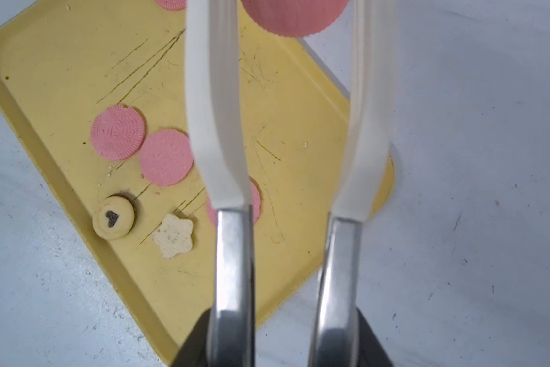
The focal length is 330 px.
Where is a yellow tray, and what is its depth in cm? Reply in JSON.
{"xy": [88, 51], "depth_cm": 28.1}
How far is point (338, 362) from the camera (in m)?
0.067
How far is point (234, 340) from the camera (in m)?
0.068
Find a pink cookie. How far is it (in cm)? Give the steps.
Position in the image: (117, 130)
Edges: (99, 114), (136, 151)
Span in the image = √((136 − 99)² + (151 − 114)²) = 52 px
True span ≈ 4.3 cm
Depth = focal length × true span / span in the image = 330 × 4.3 / 52 = 27.3 cm
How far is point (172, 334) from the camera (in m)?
0.239
